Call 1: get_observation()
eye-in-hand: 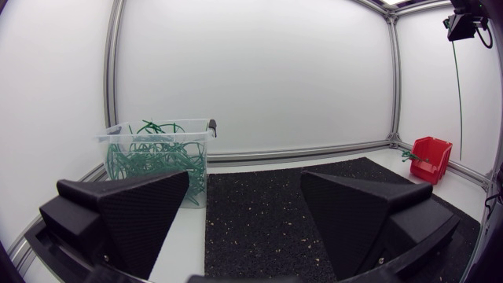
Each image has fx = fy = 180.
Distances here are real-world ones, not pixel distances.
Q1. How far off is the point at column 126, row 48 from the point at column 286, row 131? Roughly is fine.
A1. Taking depth into account, the point at column 286, row 131 and the point at column 126, row 48 are 689 millimetres apart.

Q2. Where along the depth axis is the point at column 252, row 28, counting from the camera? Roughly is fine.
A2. The photo places the point at column 252, row 28 at a depth of 568 millimetres.

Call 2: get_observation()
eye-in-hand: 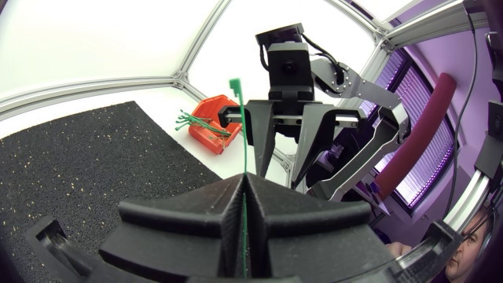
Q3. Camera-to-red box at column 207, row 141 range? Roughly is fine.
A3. The red box at column 207, row 141 sits 531 millimetres from the camera.

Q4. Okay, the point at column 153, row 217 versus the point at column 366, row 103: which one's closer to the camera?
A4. Looking at the point at column 153, row 217 and the point at column 366, row 103, the camera sits closer to the point at column 153, row 217.

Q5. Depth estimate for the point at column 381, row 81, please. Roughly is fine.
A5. From where the picture was taken, the point at column 381, row 81 is about 2023 millimetres away.

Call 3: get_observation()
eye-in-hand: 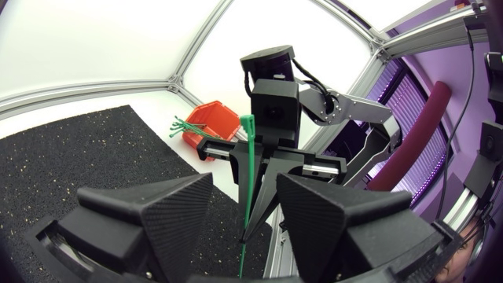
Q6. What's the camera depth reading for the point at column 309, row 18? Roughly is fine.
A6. From the lens, the point at column 309, row 18 is about 651 millimetres away.

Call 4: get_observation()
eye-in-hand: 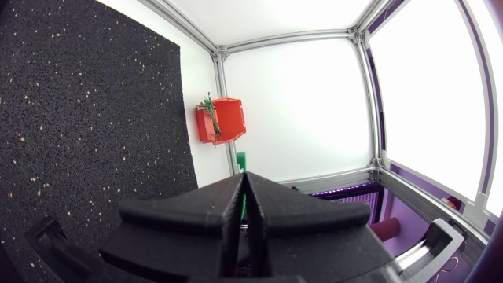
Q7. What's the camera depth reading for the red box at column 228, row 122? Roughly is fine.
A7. The camera's distance to the red box at column 228, row 122 comes out to 765 millimetres.

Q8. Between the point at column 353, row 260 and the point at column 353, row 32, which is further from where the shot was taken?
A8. Of the point at column 353, row 32 and the point at column 353, row 260, the one with the larger depth is the point at column 353, row 32.

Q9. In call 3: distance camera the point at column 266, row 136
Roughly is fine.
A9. Measured from the camera, the point at column 266, row 136 is 173 millimetres away.

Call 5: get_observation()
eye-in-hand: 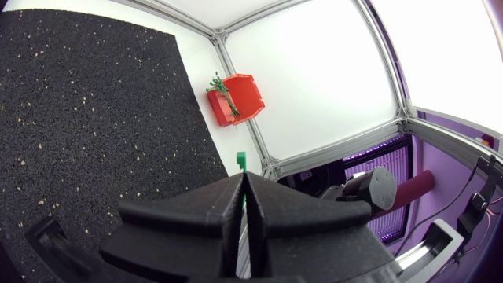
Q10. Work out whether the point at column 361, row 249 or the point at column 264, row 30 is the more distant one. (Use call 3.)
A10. Of the point at column 361, row 249 and the point at column 264, row 30, the one sitting further away is the point at column 264, row 30.

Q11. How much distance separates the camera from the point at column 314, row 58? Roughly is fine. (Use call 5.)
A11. The range from the camera to the point at column 314, row 58 is 720 millimetres.

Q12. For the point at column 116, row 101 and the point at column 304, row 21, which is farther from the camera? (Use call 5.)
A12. Between the point at column 116, row 101 and the point at column 304, row 21, the object deeper in the scene is the point at column 304, row 21.

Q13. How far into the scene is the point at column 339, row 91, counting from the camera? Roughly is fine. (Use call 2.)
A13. Seen from the camera, the point at column 339, row 91 lies at a depth of 246 millimetres.

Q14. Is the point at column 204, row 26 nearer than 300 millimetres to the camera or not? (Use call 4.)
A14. no

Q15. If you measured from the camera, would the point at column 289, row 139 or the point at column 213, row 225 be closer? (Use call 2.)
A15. Comparing the point at column 289, row 139 with the point at column 213, row 225, the nearer to the camera is the point at column 213, row 225.

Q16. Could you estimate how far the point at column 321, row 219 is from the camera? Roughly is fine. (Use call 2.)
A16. The photo places the point at column 321, row 219 at a depth of 36 millimetres.

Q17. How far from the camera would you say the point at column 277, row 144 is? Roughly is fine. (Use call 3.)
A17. The distance from the camera to the point at column 277, row 144 is 168 millimetres.

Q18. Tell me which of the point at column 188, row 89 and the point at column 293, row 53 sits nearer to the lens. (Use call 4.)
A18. Between the point at column 188, row 89 and the point at column 293, row 53, the one closer to the camera is the point at column 188, row 89.

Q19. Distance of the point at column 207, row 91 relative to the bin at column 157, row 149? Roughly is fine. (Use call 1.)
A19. The estimated distance from the point at column 207, row 91 to the bin at column 157, row 149 is 334 millimetres.

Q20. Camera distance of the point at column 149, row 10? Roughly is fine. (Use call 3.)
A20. The point at column 149, row 10 has a depth from the camera of 432 millimetres.

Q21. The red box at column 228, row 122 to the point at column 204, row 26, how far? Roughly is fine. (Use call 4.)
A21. The real-world distance between the red box at column 228, row 122 and the point at column 204, row 26 is approximately 416 millimetres.

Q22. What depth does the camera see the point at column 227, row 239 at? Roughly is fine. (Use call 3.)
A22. From the lens, the point at column 227, row 239 is about 339 millimetres away.

